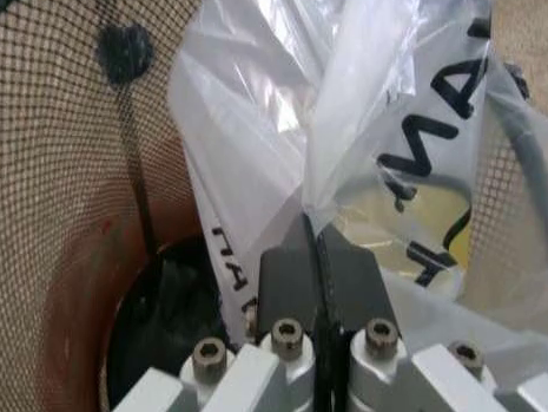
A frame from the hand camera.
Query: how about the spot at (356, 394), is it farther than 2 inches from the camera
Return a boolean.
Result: true
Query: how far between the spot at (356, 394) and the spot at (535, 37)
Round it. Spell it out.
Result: twenty-seven inches
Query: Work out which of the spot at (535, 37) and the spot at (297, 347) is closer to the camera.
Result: the spot at (297, 347)
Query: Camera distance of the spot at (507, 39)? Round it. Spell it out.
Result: twenty-three inches
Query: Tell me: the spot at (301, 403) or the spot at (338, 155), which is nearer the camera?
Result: the spot at (301, 403)
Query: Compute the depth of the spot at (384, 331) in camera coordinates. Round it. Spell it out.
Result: four inches
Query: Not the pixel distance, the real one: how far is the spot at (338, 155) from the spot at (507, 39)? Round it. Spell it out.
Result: twenty-three inches
